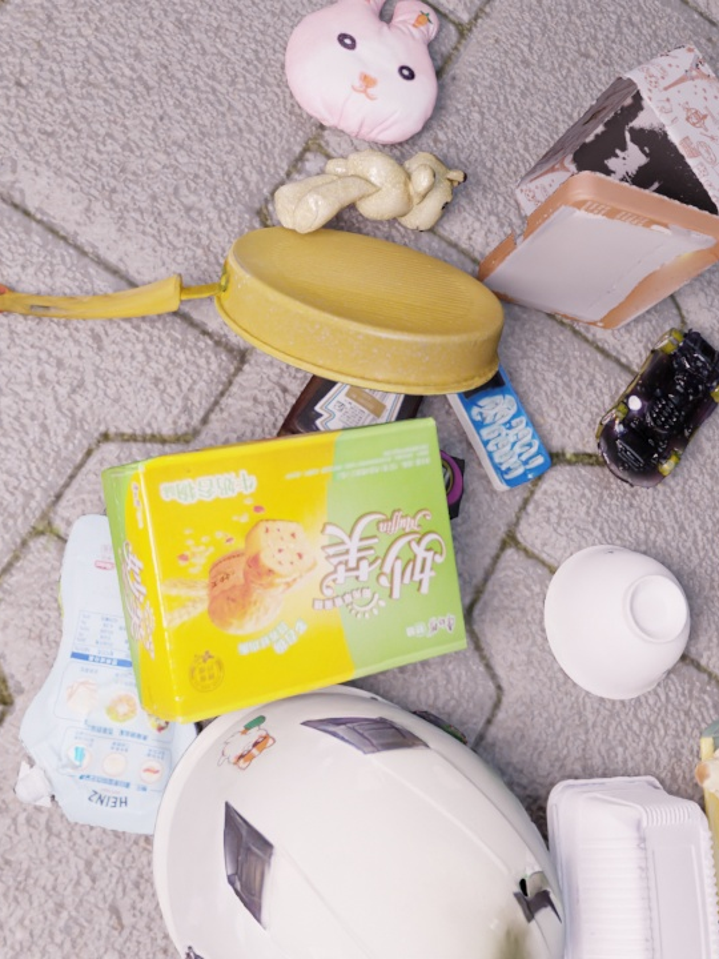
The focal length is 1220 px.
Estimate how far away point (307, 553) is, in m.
0.739
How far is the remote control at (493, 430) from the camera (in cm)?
92.5
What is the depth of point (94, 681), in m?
0.755
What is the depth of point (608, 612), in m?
0.872
